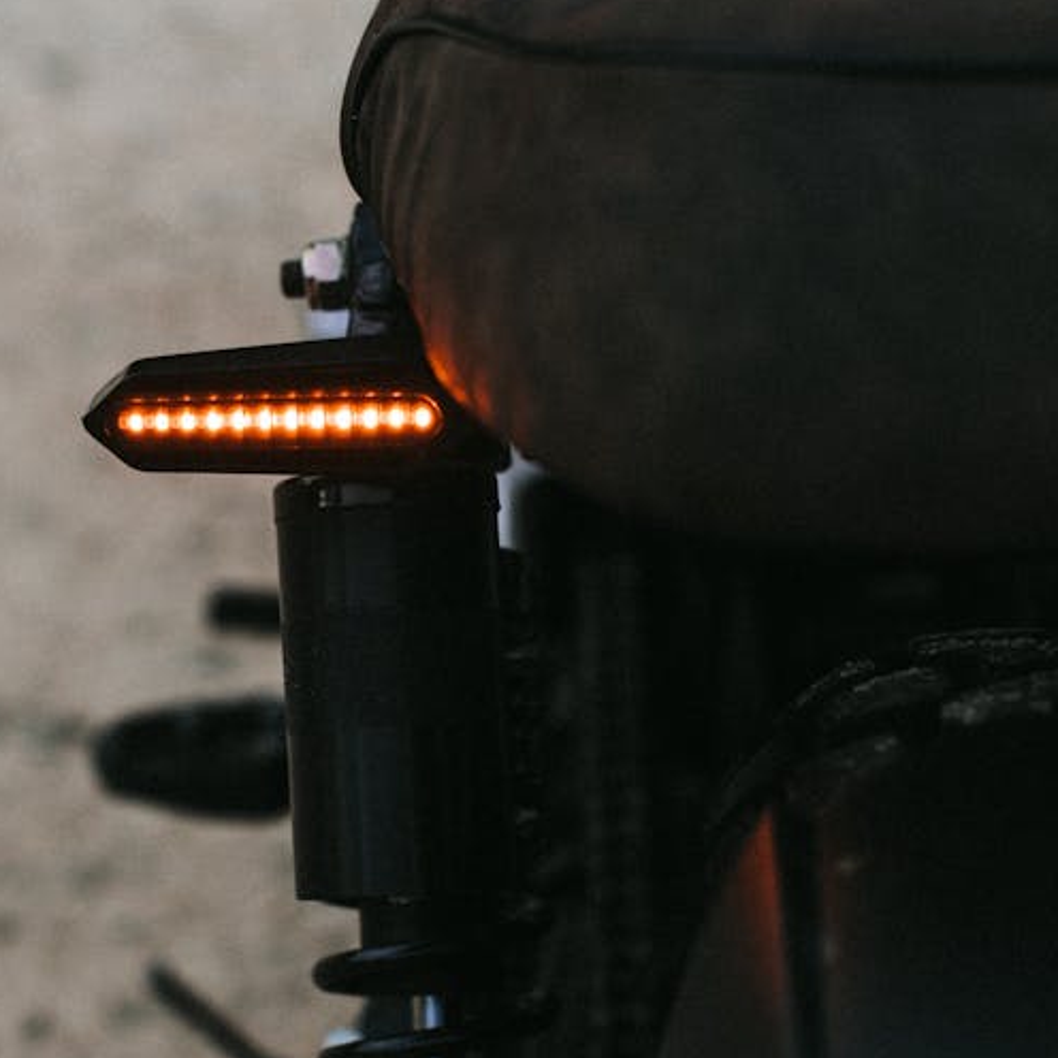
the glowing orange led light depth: 92 cm.
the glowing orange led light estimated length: 9 cm.
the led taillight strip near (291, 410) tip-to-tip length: 12 cm.
